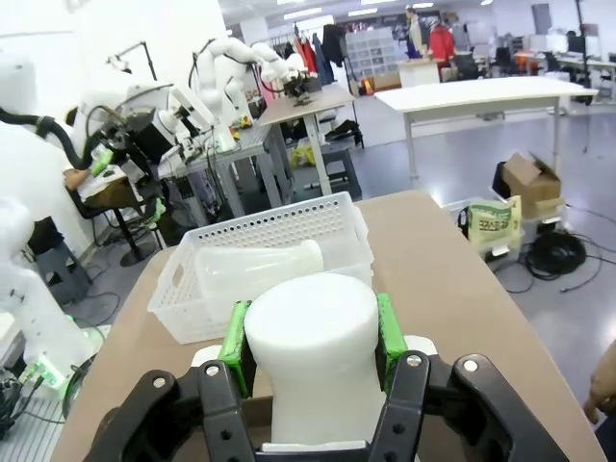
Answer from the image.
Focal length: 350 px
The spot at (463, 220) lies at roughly 69 inches from the camera.
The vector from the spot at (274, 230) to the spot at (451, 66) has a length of 207 inches.
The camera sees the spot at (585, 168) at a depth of 88 inches.
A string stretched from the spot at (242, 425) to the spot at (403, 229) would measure 20 inches.
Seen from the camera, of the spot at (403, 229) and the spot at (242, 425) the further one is the spot at (403, 229).
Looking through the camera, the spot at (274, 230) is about 23 inches away.
